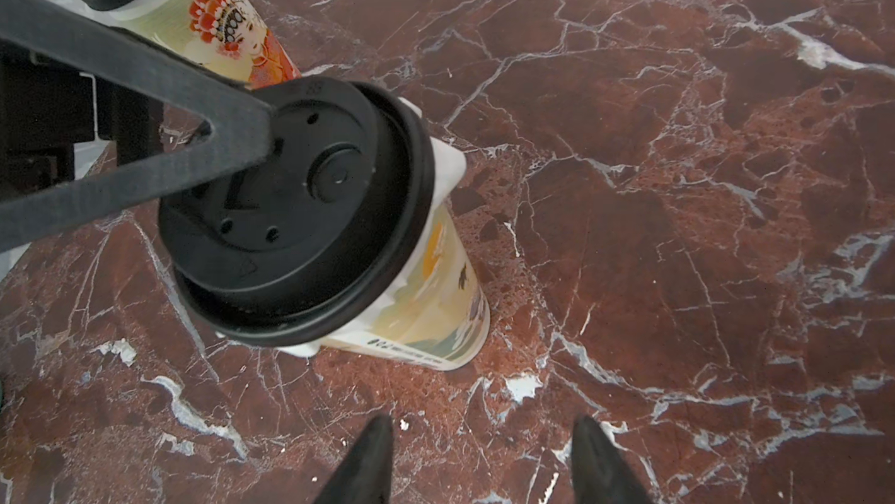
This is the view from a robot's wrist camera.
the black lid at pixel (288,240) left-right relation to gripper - Left
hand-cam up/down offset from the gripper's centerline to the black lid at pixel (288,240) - Up by 2 cm
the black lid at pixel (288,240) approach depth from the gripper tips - 4 cm
